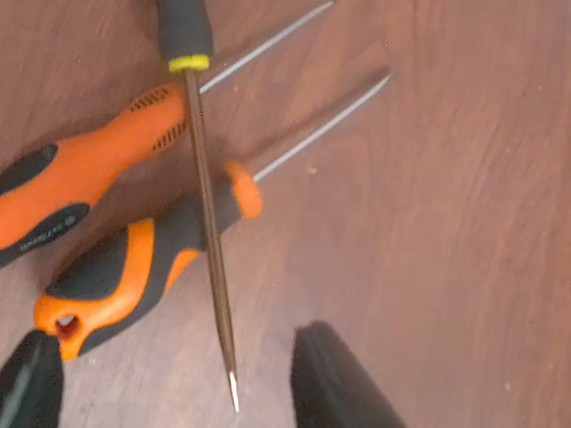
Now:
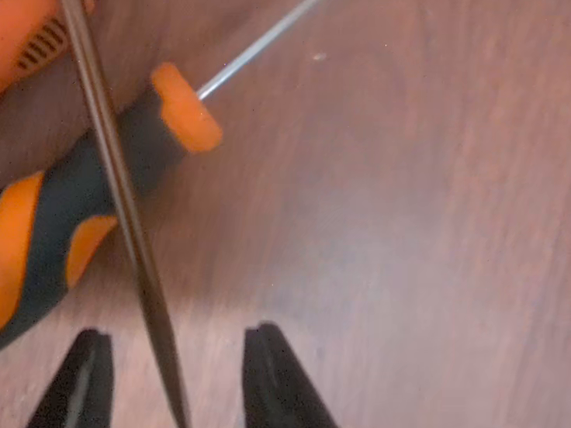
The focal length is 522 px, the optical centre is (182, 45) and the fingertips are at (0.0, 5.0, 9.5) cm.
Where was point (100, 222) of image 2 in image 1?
[190, 253]
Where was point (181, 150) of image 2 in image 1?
[240, 214]
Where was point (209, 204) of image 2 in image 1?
[239, 258]
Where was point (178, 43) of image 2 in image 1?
[234, 151]
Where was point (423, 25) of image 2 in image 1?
[371, 160]
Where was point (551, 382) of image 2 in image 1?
[438, 402]
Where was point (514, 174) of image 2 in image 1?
[417, 260]
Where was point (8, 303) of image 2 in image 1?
[134, 299]
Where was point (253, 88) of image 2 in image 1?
[274, 185]
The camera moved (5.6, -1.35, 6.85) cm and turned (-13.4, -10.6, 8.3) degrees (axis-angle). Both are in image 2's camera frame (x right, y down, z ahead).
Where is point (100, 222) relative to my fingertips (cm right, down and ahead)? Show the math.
Match in image 1: (190, 253)
Lens distortion: small
With the camera's turn undone = (190, 253) rotated by (13.4, 10.6, -8.3) degrees = (305, 115)
Parallax in x = 305 - 100 = 205 px
Pixels from centre = 305 - 182 = 123 px
Depth = (focal length · move right - pixels from centre · move ahead) / parallax = (522 · 5.6 - 123 · 6.85) / 205 = (2923.2 - 842.55) / 205 = 2080.65 / 205 = 10.1 cm
Right of the camera ≈ -1.6 cm
Down from the camera ≈ 3.2 cm
From the fingertips = (right, down, depth) - fingertips = (-1.6, 3.2, 10.1) - (0.0, 5.0, 9.5) = (-1.6, -1.8, 0.6) cm
Between the fingers? maybe
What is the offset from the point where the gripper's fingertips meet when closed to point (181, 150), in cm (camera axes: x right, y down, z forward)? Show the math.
Match in image 1: (240, 214)
Lens distortion: small
With the camera's turn undone = (240, 214) rotated by (13.4, 10.6, -8.3) degrees = (351, 74)
Parallax in x = 351 - 181 = 170 px
Pixels from centre = 351 - 182 = 169 px
Depth = (focal length · move right - pixels from centre · move ahead) / parallax = (522 · 5.6 - 169 · 6.85) / 170 = (2923.2 - 1157.65) / 170 = 1765.55 / 170 = 10.4 cm
Right of the camera ≈ 0.0 cm
Down from the camera ≈ 1.9 cm
From the fingertips = (right, down, depth) - fingertips = (0.0, 1.9, 10.4) - (0.0, 5.0, 9.5) = (0.0, -3.1, 0.9) cm
Between the fingers? no
